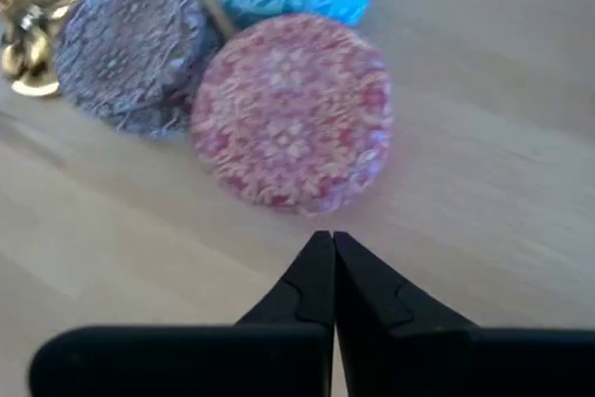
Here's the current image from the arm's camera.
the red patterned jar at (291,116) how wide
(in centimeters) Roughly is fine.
6
